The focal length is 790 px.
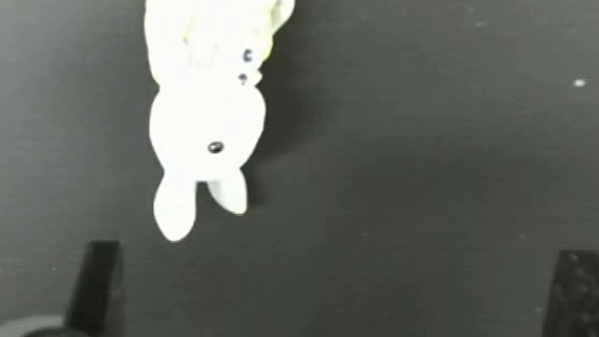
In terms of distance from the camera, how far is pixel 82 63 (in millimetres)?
236

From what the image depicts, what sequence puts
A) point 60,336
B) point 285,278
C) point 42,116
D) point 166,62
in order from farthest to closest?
point 285,278 → point 42,116 → point 166,62 → point 60,336

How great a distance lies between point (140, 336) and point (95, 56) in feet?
0.336

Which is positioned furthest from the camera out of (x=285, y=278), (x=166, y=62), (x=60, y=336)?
(x=285, y=278)

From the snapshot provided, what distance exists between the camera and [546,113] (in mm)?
253

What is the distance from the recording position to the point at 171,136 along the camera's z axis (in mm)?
225

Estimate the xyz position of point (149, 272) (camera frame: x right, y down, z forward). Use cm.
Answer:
(-5.1, 3.6, 26.6)

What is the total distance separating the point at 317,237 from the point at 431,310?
4.8 cm

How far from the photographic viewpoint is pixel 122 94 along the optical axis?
0.241 metres

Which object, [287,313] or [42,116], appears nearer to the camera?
[42,116]

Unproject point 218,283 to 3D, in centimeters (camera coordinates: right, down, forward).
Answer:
(-2.8, 4.0, 26.9)

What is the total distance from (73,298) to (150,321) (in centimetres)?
15.2

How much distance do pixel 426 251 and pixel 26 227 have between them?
5.26 inches

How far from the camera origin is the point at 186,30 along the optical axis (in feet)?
0.693

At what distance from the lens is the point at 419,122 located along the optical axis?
25.2 cm

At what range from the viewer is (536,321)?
0.282m

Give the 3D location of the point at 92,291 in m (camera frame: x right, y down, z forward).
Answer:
(-0.035, 0.021, 0.130)

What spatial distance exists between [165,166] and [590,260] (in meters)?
0.127

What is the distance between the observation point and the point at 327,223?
263 millimetres

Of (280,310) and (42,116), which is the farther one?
(280,310)

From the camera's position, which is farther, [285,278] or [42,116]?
[285,278]

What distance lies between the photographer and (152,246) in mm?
262

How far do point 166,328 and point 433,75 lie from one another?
124 mm
